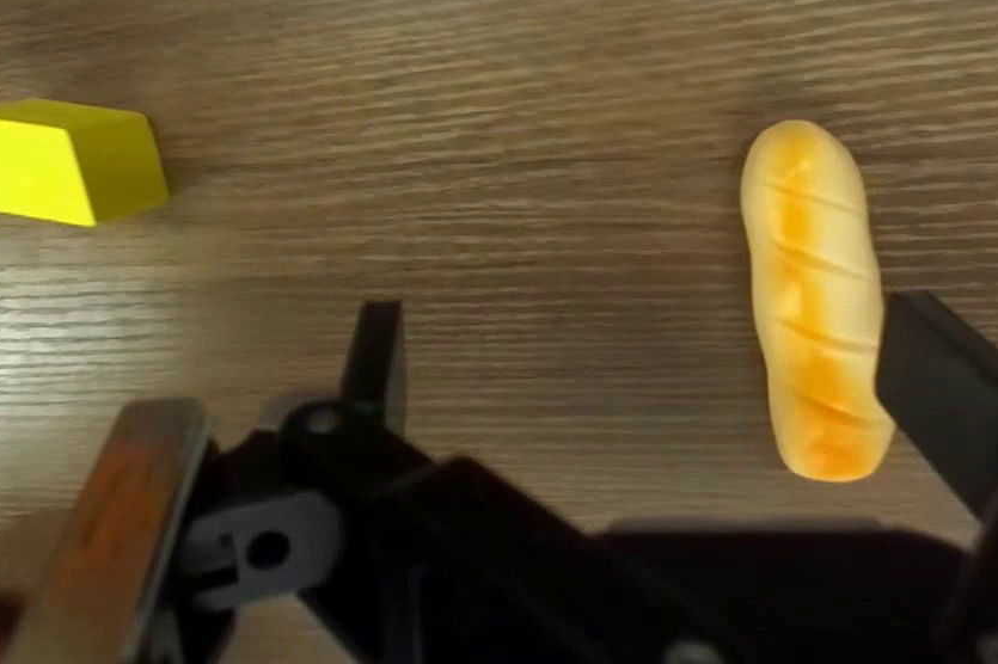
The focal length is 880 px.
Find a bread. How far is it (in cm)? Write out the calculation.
Position in the image: (815, 274)
Edges: (796, 121), (838, 480)
Apparent span = sqrt((838 - 796)**2 + (480 - 121)**2) = 361 px
Physical span ~ 9.6 cm
Distance from the camera = focal length * physical span / apparent span = 880 * 9.6 / 361 = 23.4 cm
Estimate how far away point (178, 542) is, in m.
0.093
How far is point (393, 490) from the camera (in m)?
0.093
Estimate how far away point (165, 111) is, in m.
0.270
